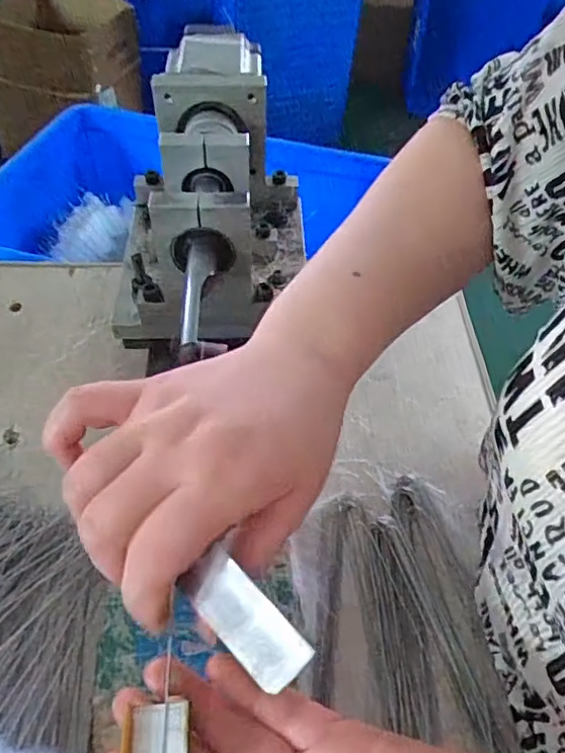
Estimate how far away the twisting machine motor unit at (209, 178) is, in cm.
46.3
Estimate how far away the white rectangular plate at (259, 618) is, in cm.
21.3
